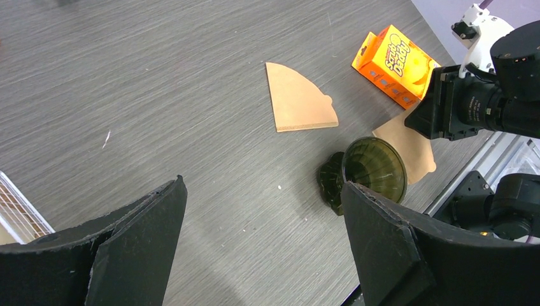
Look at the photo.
> If the brown paper coffee filter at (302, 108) is the target, is a rightward correction in the camera view the wrong move?
[A] yes
[B] no
B
> Does a rightward nudge carry the dark green dripper toward the centre or away from the centre of the image?
[A] toward the centre
[B] away from the centre
B
> After mirroring the image top-to-bottom, is the dark green dripper on the right or left side?
[A] right
[B] left
A
